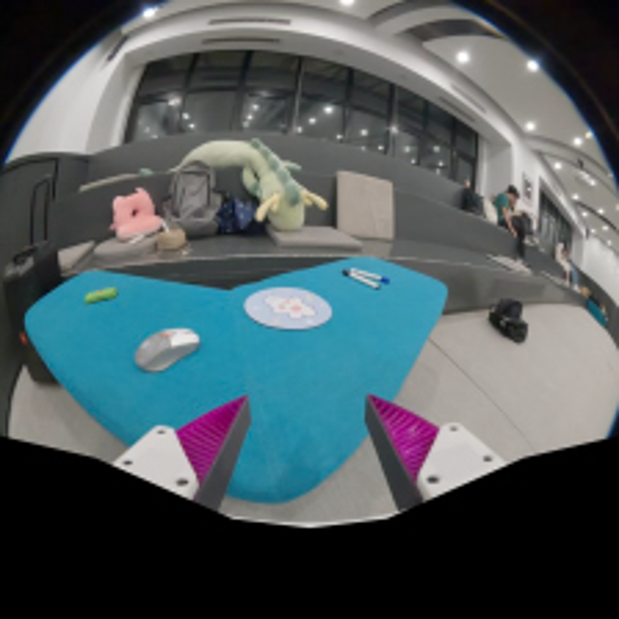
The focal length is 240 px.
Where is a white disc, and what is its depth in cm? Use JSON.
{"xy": [280, 308], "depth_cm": 54.3}
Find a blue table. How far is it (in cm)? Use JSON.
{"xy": [332, 374], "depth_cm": 37.1}
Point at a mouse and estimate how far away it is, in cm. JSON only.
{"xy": [167, 349], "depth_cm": 33.5}
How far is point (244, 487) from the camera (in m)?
0.20
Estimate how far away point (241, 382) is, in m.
0.33
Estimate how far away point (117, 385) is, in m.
0.27
